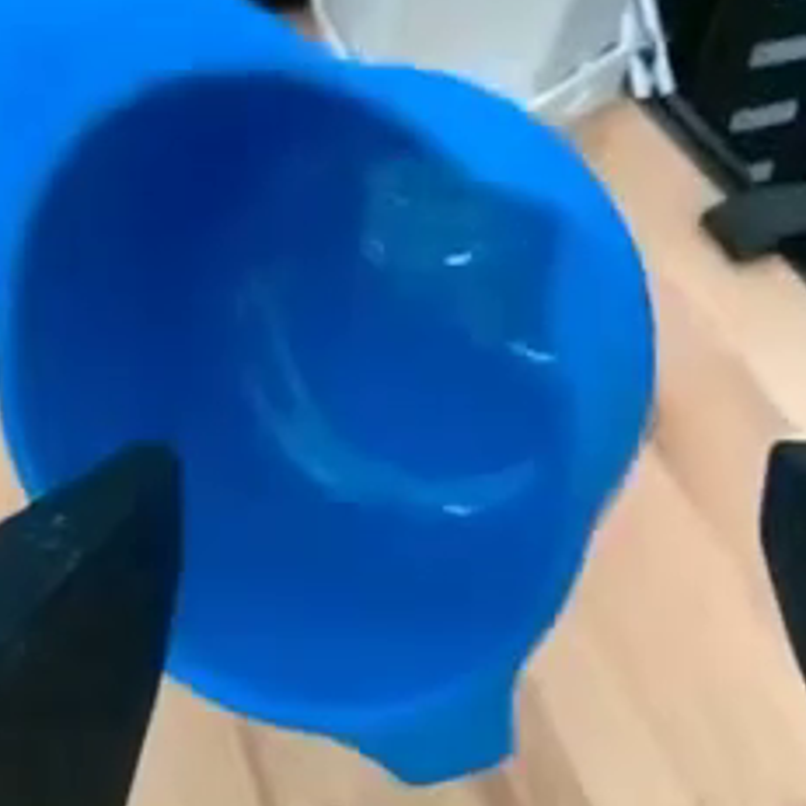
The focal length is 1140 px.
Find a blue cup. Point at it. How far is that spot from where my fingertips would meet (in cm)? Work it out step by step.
Where the fingertips would meet: pixel (474, 516), depth ≈ 11.0 cm
Blue cup: pixel (315, 277), depth ≈ 15.2 cm
Forward = object depth − fingertip depth = 15.2 − 11.0 = 4.2 cm
Right of the fingertips ≈ -1.7 cm
Down from the fingertips ≈ -2.5 cm
Distance = √(forward² + right² + down²) = √(4.2² + (-1.7)² + (-2.5)²) = 5.2 cm
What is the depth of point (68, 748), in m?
0.079
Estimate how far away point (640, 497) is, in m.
0.323
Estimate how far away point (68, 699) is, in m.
0.079
